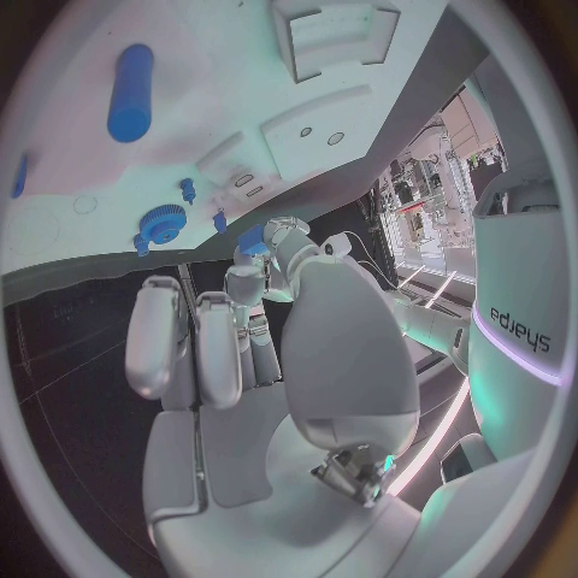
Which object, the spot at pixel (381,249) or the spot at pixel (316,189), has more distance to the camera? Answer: the spot at pixel (381,249)
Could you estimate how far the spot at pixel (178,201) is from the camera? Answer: 0.158m
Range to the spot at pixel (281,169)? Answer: 0.186m
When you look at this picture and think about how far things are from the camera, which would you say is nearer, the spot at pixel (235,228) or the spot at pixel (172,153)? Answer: the spot at pixel (172,153)
